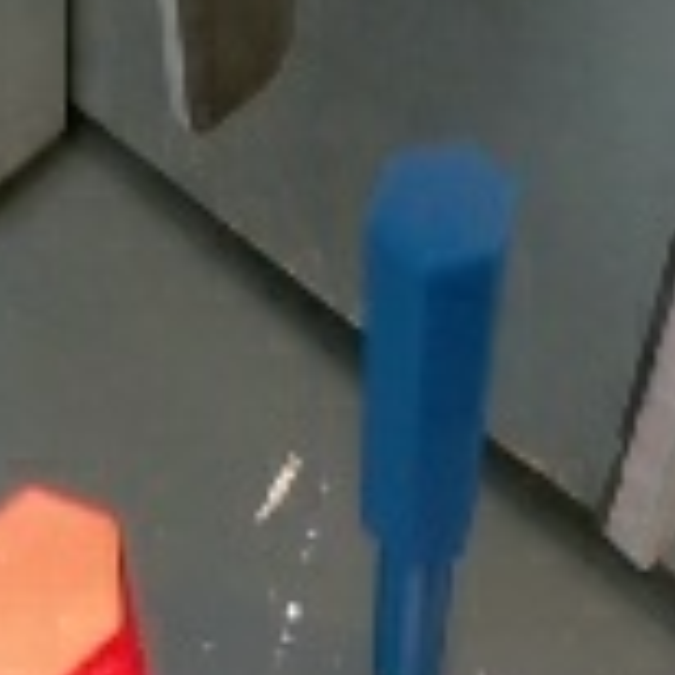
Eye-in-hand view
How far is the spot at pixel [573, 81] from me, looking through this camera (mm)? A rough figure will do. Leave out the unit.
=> 250
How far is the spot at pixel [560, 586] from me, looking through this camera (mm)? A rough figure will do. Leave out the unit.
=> 238
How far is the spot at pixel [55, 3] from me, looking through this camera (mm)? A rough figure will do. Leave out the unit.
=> 324
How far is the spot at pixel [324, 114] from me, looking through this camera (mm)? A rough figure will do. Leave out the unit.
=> 283
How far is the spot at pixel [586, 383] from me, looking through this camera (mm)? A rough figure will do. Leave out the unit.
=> 242
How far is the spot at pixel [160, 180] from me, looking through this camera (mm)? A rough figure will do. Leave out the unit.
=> 318
